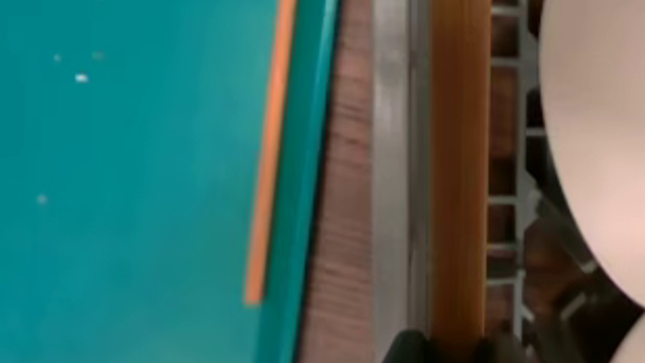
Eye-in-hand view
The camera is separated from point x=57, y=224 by 294 mm.
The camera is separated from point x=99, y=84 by 281 mm.
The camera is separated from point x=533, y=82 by 245 mm.
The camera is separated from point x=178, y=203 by 285 mm.
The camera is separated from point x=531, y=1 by 241 mm.
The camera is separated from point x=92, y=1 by 275 mm.
